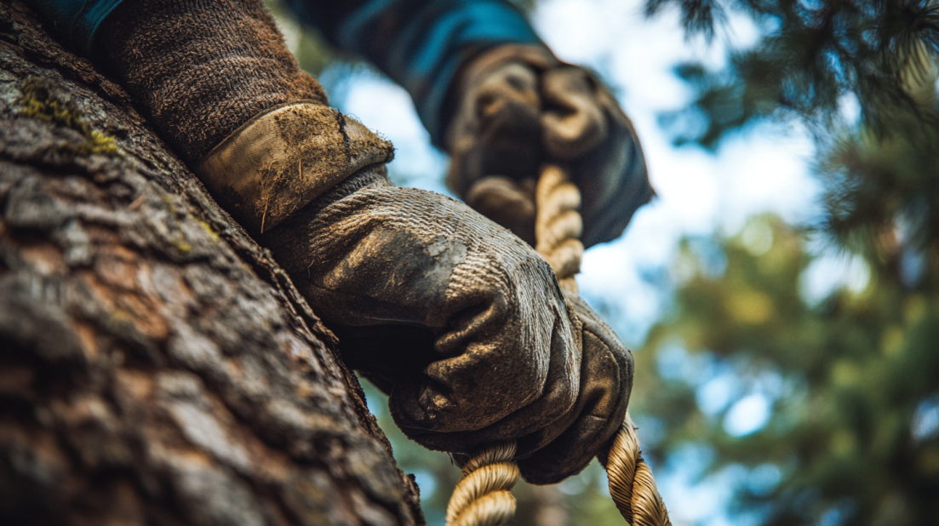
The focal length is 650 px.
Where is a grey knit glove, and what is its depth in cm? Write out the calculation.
Location: (459, 326)
Edges: (301, 210), (609, 438)
Apparent size = sqrt((609 - 301)^2 + (438 - 210)^2) = 383 px
Actual size ≈ 13.5 cm
Depth = focal length * actual size / apparent size = 650 * 13.5 / 383 = 22.9 cm
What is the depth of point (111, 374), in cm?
15.1
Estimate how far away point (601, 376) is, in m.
0.254
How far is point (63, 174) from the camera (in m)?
0.178
